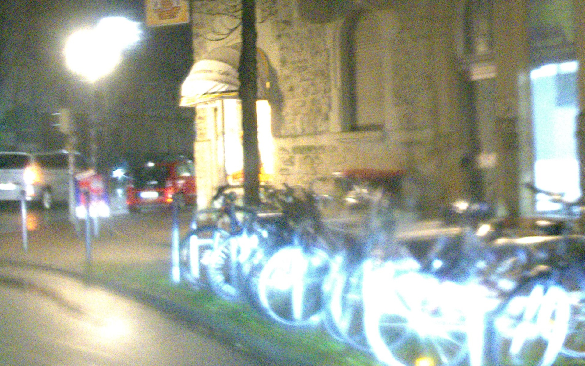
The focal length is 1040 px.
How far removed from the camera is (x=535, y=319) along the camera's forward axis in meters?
6.13

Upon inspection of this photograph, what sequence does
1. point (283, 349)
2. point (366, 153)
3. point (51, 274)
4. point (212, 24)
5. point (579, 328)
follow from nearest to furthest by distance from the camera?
point (579, 328) < point (283, 349) < point (51, 274) < point (366, 153) < point (212, 24)

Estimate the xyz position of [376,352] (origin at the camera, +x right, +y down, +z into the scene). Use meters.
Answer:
(0.60, 1.20, 7.28)

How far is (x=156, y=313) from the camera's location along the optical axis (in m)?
11.0

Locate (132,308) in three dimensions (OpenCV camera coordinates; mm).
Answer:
(-1674, 1352, 11042)

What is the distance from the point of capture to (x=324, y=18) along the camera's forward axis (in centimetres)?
1787

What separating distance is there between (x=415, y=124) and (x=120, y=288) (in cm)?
610

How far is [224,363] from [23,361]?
1591 millimetres

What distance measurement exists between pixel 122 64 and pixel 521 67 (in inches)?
1910

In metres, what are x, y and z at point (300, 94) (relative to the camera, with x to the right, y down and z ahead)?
(0.19, -1.53, 18.96)

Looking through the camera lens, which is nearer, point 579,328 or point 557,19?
point 579,328

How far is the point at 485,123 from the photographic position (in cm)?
1559

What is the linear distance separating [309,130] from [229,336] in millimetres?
10152

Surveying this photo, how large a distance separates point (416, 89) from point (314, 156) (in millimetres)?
2997

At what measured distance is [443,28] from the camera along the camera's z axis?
51.1ft

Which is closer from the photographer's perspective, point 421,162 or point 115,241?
point 421,162

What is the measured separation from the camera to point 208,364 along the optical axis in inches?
315

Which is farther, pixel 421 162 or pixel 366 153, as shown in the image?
pixel 366 153

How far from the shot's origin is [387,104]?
56.5 ft

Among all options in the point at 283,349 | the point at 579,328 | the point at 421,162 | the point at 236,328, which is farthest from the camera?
the point at 421,162

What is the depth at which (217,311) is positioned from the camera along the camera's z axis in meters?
9.93

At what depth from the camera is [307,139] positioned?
1887cm

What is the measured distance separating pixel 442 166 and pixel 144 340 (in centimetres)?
773
